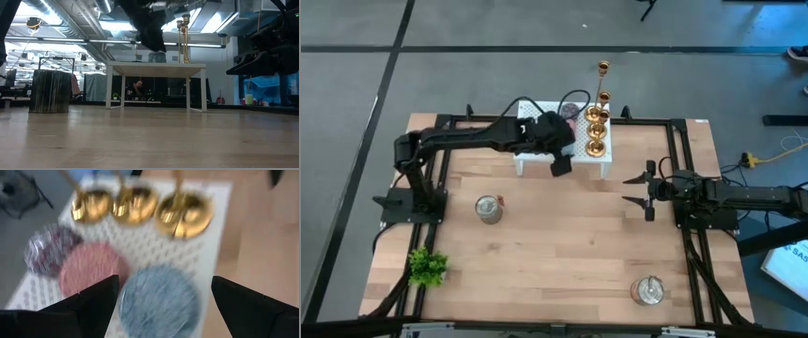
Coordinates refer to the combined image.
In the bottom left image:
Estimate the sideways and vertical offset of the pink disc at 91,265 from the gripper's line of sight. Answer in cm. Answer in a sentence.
You point straight at the pink disc at 91,265 after moving 6.4 centimeters to the left and 0.1 centimeters up.

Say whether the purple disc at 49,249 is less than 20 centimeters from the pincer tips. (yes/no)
yes

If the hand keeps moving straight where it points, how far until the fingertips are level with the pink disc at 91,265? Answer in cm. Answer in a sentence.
The forward offset of the pink disc at 91,265 from the gripper's fingertips along the gripper's pointing direction is 2.7 centimeters.

